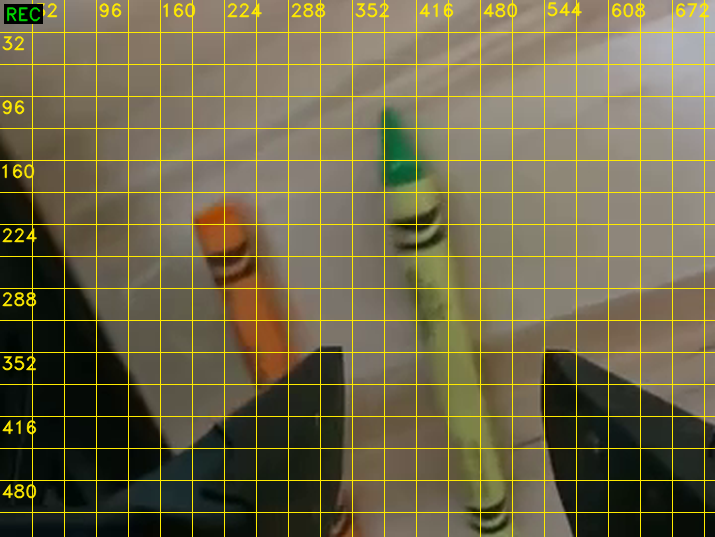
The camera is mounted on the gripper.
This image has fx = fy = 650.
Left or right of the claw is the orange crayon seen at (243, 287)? Left.
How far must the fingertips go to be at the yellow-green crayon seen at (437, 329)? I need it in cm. Roughly 1.3cm.
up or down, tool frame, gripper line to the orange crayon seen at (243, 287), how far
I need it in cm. Up by 0.8cm.
